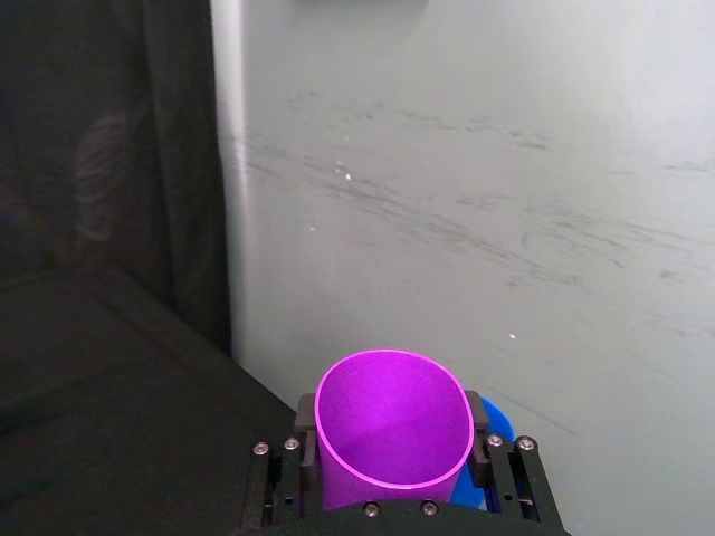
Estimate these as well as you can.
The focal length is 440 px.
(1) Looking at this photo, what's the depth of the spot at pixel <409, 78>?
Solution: ~583 millimeters
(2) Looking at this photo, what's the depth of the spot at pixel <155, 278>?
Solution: ~831 millimeters
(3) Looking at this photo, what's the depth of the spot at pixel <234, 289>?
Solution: ~1038 millimeters
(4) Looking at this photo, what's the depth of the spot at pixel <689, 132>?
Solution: ~387 millimeters
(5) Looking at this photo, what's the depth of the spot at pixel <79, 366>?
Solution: ~505 millimeters
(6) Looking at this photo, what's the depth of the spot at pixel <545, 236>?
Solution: ~501 millimeters
